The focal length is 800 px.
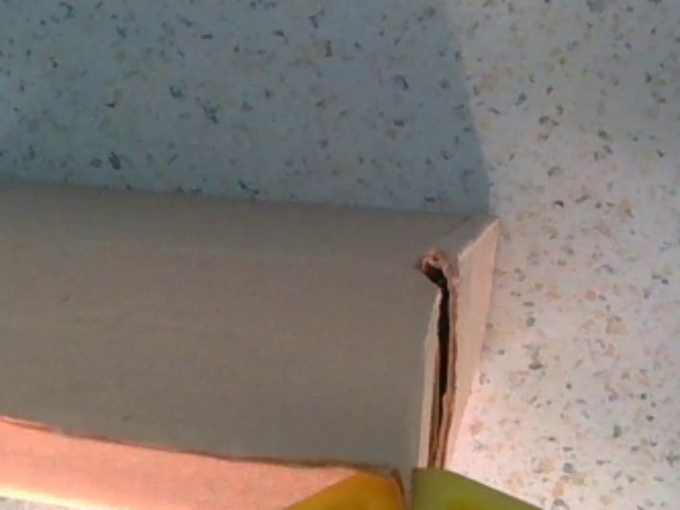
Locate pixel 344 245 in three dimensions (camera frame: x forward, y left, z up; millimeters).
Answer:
(178, -1, 2)

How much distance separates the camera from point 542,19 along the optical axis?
19.9cm

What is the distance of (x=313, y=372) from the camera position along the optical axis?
0.12 meters

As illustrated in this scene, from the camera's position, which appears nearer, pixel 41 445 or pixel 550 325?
pixel 41 445

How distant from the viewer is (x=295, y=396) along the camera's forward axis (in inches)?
4.56

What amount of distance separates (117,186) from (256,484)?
0.14m

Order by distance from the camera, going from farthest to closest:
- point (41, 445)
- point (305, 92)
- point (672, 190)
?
1. point (305, 92)
2. point (672, 190)
3. point (41, 445)

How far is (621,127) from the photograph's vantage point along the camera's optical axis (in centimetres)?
19.6

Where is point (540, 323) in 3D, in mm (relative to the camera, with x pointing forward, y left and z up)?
(205, -52, -18)

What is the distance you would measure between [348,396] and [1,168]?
0.17 meters

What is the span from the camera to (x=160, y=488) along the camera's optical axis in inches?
4.43

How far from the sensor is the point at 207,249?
0.17 meters

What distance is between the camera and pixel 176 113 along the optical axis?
225mm

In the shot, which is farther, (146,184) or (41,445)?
(146,184)

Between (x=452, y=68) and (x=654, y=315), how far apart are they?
3.22 inches

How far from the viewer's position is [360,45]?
21.1 cm

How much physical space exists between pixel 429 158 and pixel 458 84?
0.02m
